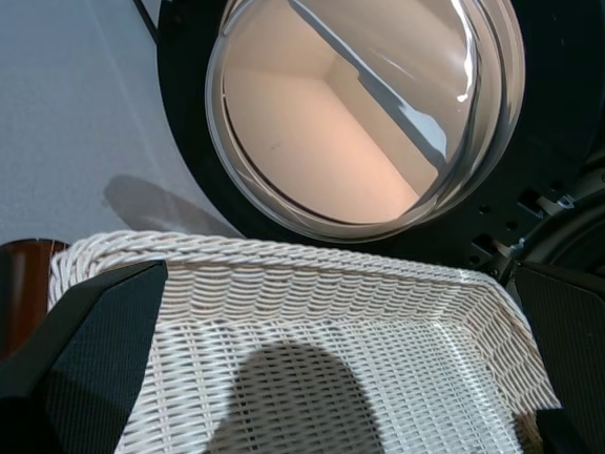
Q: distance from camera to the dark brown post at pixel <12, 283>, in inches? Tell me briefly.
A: About 8.8 in.
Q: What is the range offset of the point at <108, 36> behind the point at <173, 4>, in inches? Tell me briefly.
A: The gap is 23.7 in.
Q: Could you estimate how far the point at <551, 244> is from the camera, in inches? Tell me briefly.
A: Approximately 17.3 in.
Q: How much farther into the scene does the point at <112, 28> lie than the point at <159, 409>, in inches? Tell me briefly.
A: I'd say 32.1 in.
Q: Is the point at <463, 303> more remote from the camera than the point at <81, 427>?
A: Yes.
